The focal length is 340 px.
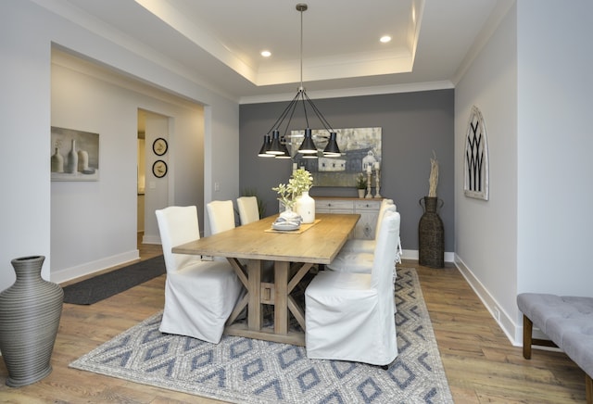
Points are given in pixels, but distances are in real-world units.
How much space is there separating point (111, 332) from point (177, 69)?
301cm

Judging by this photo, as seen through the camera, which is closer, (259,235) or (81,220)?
(259,235)

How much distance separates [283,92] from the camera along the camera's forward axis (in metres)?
5.43

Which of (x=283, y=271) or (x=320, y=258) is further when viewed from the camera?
(x=283, y=271)

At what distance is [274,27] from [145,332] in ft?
10.5

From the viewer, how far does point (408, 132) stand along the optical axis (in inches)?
201

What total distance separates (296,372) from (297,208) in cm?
175

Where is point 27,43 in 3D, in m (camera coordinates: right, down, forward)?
(-1.92, -1.13, 2.46)

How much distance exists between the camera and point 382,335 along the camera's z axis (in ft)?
6.84

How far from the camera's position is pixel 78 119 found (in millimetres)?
4168

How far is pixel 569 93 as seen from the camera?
7.56 ft

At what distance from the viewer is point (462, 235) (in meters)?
4.40

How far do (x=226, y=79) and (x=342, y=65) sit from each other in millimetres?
1593

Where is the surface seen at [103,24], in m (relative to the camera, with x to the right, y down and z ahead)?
(-1.73, -1.59, 3.09)

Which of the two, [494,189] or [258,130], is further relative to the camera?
[258,130]

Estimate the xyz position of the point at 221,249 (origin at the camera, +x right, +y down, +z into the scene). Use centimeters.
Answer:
(-47, 30, 218)

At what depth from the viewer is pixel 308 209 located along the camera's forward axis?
11.5ft

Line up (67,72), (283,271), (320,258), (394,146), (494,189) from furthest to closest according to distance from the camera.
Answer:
(394,146)
(67,72)
(494,189)
(283,271)
(320,258)

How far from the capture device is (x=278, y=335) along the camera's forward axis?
2412mm

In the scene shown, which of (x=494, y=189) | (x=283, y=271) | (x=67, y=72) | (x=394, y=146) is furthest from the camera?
(x=394, y=146)

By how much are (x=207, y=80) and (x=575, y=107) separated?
407 cm

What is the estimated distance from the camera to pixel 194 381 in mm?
1943

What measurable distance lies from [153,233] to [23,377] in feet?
15.4
